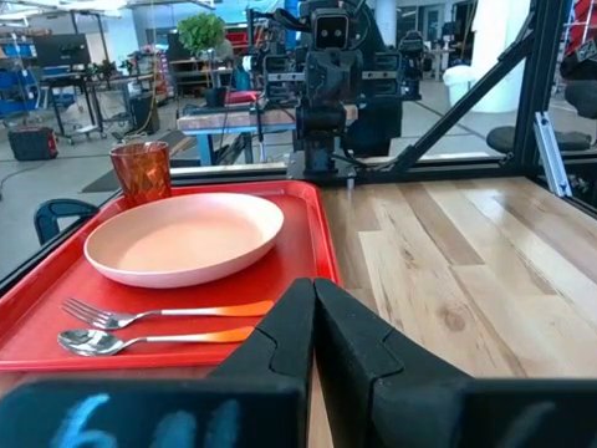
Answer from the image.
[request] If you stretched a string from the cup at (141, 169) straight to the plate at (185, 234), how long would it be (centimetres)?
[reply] 13.0 cm
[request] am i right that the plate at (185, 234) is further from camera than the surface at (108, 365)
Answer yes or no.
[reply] yes
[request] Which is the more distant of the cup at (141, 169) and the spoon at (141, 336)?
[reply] the cup
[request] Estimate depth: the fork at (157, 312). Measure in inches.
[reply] 15.7 in
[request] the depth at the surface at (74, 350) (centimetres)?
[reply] 33.5 cm
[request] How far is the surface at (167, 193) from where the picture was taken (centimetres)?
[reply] 63.9 cm
